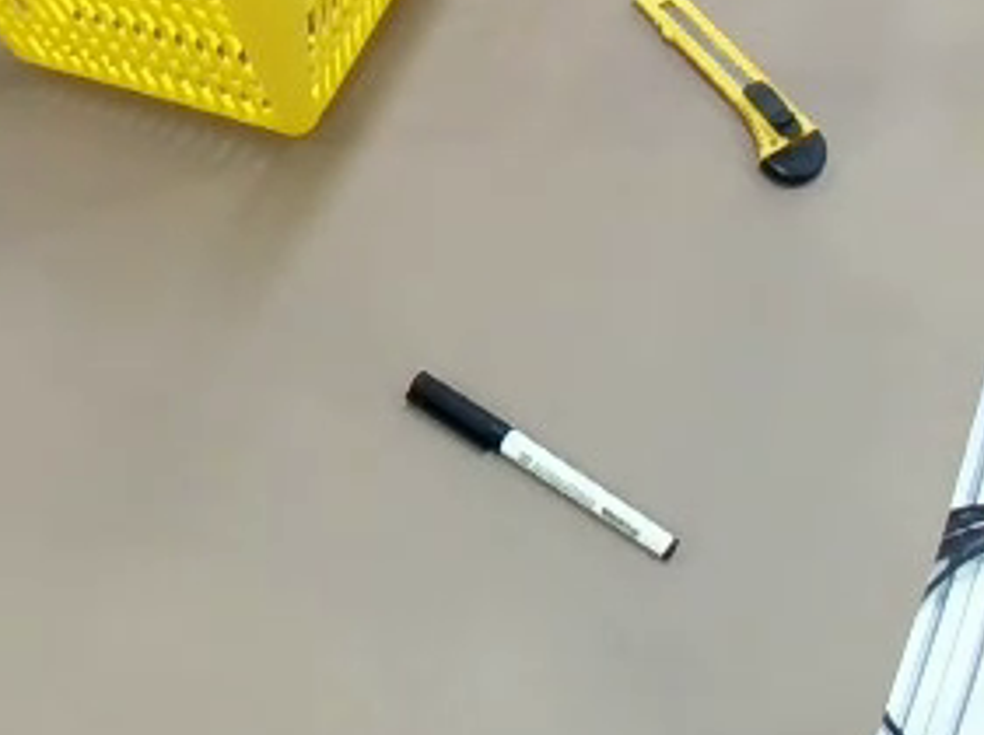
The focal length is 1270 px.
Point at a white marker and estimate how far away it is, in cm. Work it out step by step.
Pixel: (435, 397)
Edges: (411, 382), (673, 551)
Size in the image = sqrt((673 - 411)^2 + (551 - 382)^2) = 312 px
Real size: about 13.7 cm
Distance from the camera = focal length * real size / size in the image = 1270 * 13.7 / 312 = 55.8 cm
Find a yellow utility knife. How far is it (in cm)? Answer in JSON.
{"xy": [793, 152], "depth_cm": 57.8}
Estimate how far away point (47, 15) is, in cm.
58.1
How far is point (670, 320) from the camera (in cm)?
56.5
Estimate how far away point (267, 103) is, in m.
0.593
